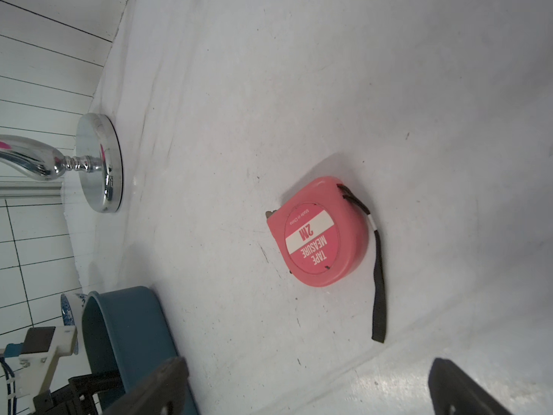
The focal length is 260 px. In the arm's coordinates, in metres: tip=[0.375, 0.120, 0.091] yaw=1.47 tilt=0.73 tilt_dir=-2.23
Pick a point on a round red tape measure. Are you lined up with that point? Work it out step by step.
Round red tape measure: pixel (320, 232)
Going straight down, the gripper lands at: (384, 307)
Error right in the picture ≈ -0.033 m
Error up in the picture ≈ 0.042 m
Picture right, in the arm's axes = (cos(yaw), sin(yaw)) = (cos(1.47), sin(1.47)) = (0.101, 0.995)
Picture up, in the arm's axes = (-sin(yaw), cos(yaw)) = (-0.995, 0.101)
Move = error right · picture right + error up · picture up = -0.033 · (0.101, 0.995) + 0.042 · (-0.995, 0.101) = (-0.045, -0.029) m
Goal = tip + move = (0.375, 0.120) + (-0.045, -0.029) = (0.330, 0.091) m
Length of the move = √((-0.045)² + (-0.029)²) = 0.054 m
Lined up (within 0.02 m)? 0.054 ≥ 0.02, so no
